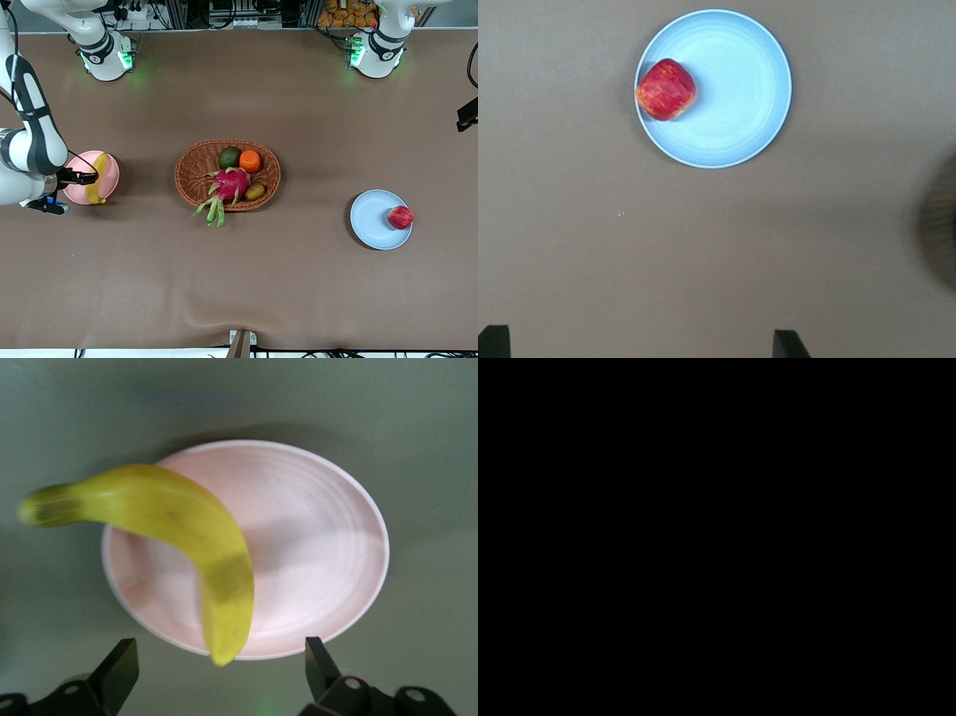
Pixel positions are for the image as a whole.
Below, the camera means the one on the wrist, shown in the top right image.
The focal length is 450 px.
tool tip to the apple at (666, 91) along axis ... 37.7 centimeters.
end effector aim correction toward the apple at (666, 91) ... Right: 0.6 centimeters and up: 14.3 centimeters.
